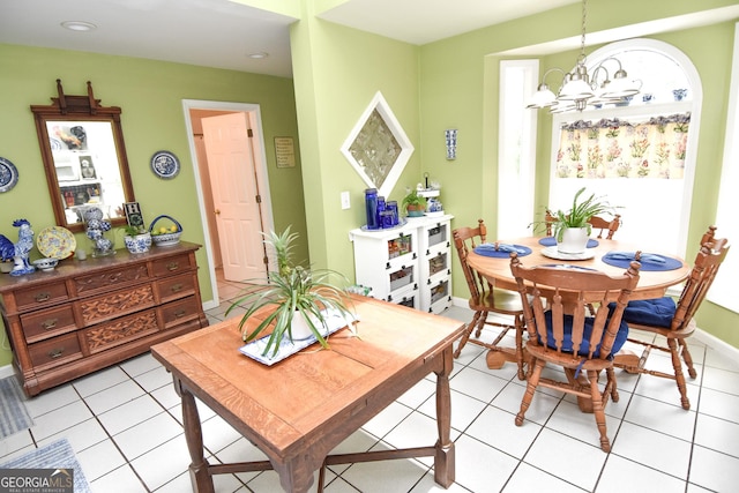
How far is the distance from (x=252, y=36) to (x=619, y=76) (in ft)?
8.13

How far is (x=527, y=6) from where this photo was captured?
2752mm

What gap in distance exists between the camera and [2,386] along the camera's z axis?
9.18 feet

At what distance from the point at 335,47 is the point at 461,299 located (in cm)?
250

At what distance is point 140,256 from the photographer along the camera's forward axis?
3.02 meters

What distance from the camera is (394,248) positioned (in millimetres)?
3146

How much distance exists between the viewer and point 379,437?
2084mm

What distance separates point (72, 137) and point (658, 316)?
4.28 metres

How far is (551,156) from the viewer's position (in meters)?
3.48

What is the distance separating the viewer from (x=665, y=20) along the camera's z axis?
2529 millimetres

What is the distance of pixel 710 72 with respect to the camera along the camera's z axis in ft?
8.77

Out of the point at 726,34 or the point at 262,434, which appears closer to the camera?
the point at 262,434

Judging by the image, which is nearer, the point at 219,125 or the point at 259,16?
the point at 259,16

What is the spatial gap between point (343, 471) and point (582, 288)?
4.65 feet

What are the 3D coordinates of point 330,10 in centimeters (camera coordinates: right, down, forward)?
(-26, -156, 255)

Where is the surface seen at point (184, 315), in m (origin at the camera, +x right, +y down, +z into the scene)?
(-1.59, 0.59, 3.32)

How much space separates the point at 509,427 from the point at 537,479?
35cm

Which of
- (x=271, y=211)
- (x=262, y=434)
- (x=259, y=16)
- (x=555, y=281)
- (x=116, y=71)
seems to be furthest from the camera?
(x=271, y=211)

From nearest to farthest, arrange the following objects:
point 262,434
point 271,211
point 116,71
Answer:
point 262,434, point 116,71, point 271,211

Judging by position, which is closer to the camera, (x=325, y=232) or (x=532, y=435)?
(x=532, y=435)

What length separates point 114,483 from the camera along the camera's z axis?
1.88 m

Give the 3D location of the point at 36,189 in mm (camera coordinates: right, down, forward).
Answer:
(-2522, -428, 2926)

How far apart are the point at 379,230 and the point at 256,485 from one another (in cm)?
189
